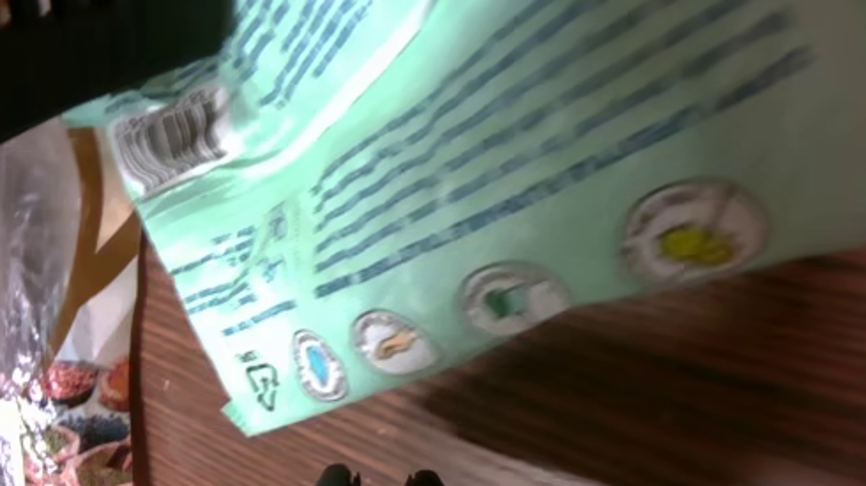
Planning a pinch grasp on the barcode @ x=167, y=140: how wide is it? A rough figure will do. About 0.01 m.
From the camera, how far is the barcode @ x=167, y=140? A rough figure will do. Somewhere near 0.09 m.
